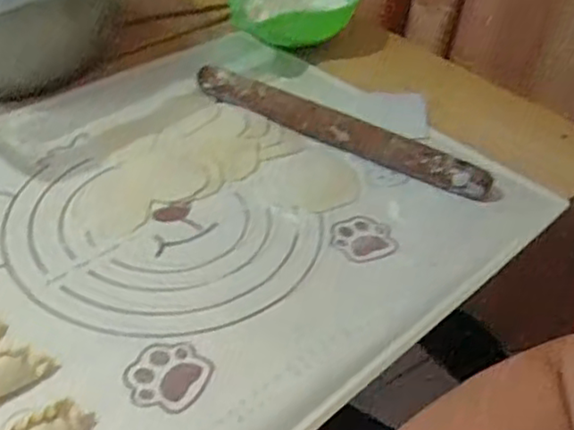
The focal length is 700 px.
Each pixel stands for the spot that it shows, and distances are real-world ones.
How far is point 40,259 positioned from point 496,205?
35.3 centimetres

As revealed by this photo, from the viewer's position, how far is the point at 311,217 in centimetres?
54.1

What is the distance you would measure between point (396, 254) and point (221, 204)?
0.14 m

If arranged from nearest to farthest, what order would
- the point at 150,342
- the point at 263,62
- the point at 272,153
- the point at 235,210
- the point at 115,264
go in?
the point at 150,342 → the point at 115,264 → the point at 235,210 → the point at 272,153 → the point at 263,62

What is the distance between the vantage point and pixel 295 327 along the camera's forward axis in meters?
0.45

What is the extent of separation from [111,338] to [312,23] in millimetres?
411

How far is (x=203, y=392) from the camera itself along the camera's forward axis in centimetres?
41.0

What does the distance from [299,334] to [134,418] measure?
0.382 feet

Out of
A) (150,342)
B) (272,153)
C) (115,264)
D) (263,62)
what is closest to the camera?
(150,342)

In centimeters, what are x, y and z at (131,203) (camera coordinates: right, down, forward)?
(-11.8, -0.8, 52.9)

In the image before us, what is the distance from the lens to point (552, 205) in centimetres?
56.7

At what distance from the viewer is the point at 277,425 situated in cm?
40.1

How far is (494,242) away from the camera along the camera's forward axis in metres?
0.53

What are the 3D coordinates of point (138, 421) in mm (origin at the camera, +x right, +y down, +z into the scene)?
(-83, 116, 393)

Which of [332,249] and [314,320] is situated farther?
[332,249]

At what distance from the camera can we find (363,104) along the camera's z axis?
0.71 meters

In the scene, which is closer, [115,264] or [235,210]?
[115,264]

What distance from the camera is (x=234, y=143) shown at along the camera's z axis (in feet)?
1.95

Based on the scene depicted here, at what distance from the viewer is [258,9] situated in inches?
31.10

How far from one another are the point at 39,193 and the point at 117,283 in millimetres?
117

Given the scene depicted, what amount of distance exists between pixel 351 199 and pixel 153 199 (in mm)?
156

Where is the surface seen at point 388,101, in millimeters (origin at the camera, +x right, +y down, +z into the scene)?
(104, -116, 711)

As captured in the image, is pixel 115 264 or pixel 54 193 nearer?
pixel 115 264
